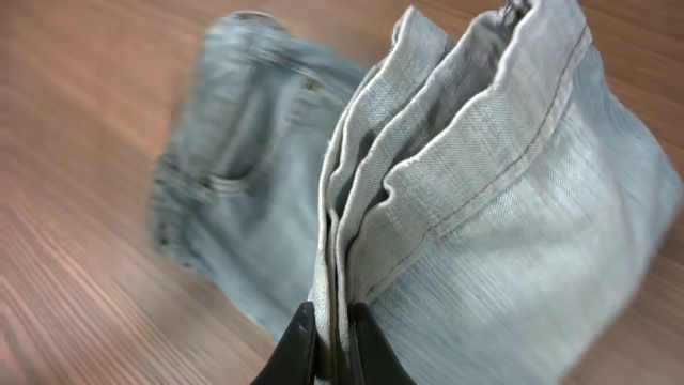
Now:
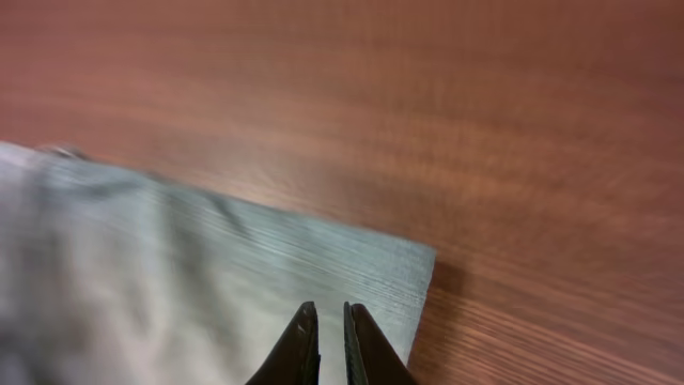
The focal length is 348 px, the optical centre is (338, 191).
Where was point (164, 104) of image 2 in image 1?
out of view
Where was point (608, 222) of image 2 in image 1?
out of view
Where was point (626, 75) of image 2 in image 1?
out of view
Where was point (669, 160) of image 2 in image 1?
out of view
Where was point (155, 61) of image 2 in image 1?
out of view
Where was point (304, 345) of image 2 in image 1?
on the gripper
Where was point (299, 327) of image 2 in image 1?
on the gripper
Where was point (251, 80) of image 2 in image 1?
out of view
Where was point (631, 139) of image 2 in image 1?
out of view
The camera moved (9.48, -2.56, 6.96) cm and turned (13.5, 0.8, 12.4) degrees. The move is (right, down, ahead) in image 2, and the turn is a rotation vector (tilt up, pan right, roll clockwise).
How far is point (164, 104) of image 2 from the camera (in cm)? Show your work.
In image 1: out of view, so can't triangulate
Depth ≈ 27.5 cm
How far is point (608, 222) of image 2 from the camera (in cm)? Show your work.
In image 1: out of view, so can't triangulate
Depth ≈ 16.2 cm
